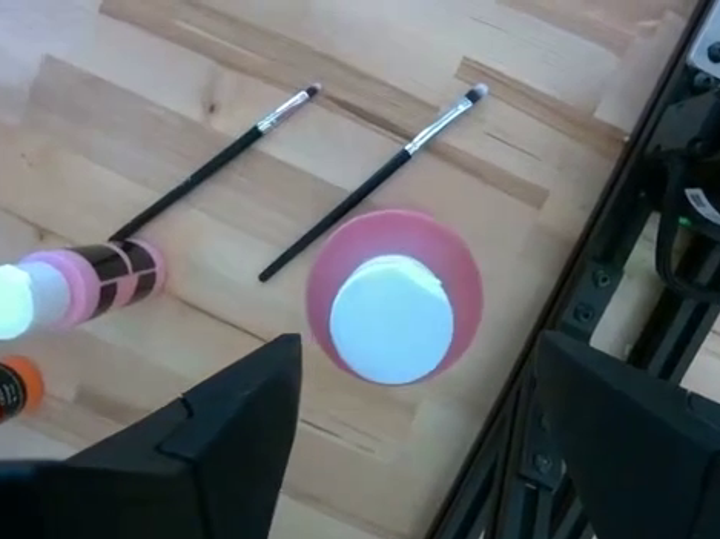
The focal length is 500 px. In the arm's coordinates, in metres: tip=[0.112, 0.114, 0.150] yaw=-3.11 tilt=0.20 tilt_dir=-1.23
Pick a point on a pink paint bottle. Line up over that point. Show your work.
Pink paint bottle: pixel (390, 314)
Where the gripper would land: (431, 357)
Gap right in the image ≈ -0.009 m
Gap up in the image ≈ 0.009 m
Image right, in the arm's axes = (cos(yaw), sin(yaw)) = (cos(-3.11), sin(-3.11)) = (-1.000, -0.032)
Image up, in the arm's axes = (-sin(yaw), cos(yaw)) = (0.032, -1.000)
Move = gap right * image right + gap up * image up = -0.009 * (-1.000, -0.032) + 0.009 * (0.032, -1.000) = (0.009, -0.009) m
New position = tip + move = (0.112, 0.114) + (0.009, -0.009) = (0.121, 0.105) m
Length of the move = sqrt(0.009^2 + (-0.009)^2) = 0.013 m
Lined up before the move (within 0.02 m)? 0.013 < 0.02, so yes
